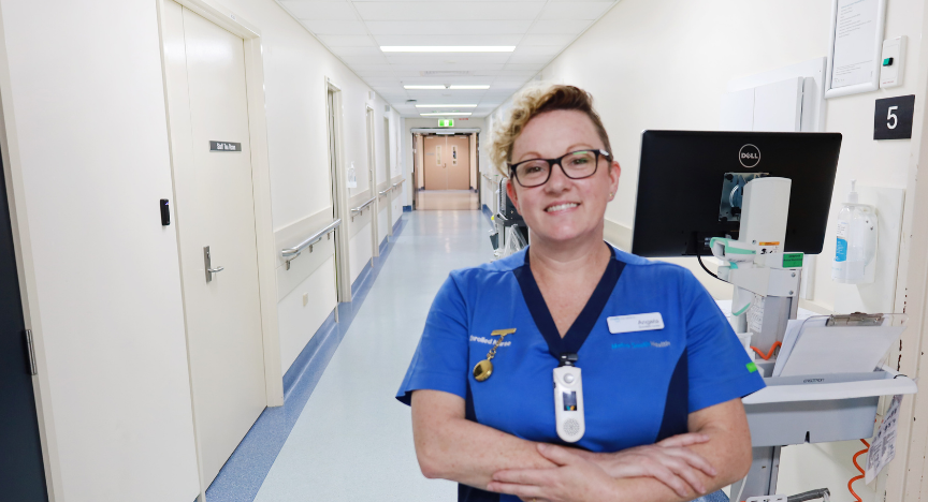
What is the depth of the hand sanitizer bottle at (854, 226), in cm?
171.0
